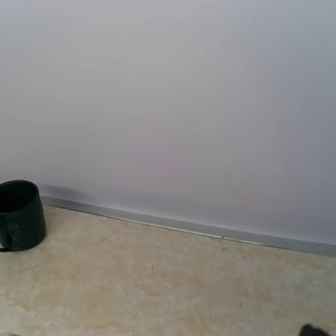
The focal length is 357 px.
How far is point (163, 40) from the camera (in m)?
0.467
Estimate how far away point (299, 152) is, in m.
0.487
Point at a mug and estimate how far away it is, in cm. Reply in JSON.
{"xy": [15, 216], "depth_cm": 51.3}
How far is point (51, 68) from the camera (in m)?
0.545
